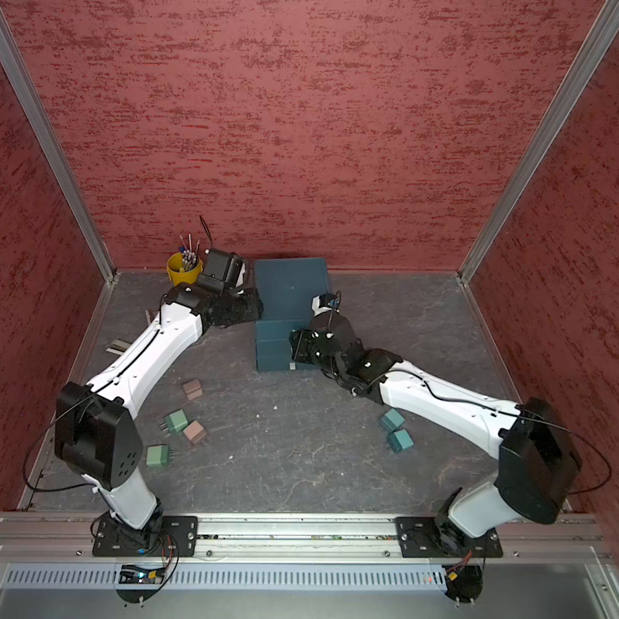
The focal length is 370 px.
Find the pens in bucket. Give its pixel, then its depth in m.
(189, 255), 1.034 m
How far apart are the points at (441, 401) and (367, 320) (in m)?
0.617
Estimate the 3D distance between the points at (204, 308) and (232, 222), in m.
0.593
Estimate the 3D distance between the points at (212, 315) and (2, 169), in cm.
57.7
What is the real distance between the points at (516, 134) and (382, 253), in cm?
46.0
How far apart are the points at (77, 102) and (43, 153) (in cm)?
15.8
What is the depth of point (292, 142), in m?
0.922
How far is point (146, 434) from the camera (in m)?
0.894
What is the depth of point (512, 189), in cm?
100.6
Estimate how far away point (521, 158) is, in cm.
95.8
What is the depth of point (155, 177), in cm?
100.5
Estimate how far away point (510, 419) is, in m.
0.462
